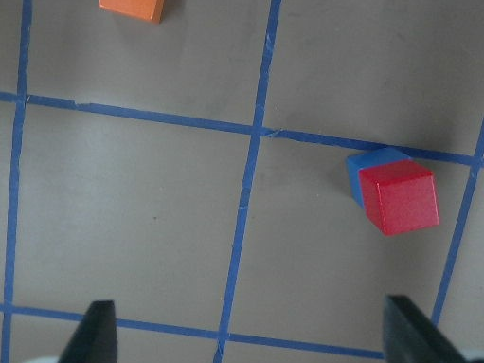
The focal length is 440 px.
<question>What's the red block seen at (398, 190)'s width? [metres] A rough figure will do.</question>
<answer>0.06 metres</answer>
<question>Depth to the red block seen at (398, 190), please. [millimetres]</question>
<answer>373 millimetres</answer>
